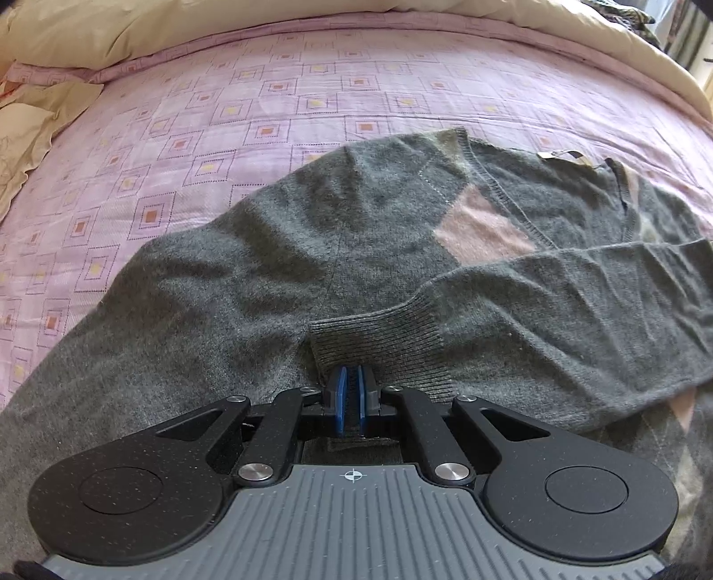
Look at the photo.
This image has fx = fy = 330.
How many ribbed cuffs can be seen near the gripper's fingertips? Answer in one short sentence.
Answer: There is one ribbed cuff.
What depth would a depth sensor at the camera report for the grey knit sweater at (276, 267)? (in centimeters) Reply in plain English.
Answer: Estimated at 17.0 centimetres.
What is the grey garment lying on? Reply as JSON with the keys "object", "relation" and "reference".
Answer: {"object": "grey garment", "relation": "on", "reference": "pink patterned sheet"}
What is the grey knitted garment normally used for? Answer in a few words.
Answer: Wearing to keep warm
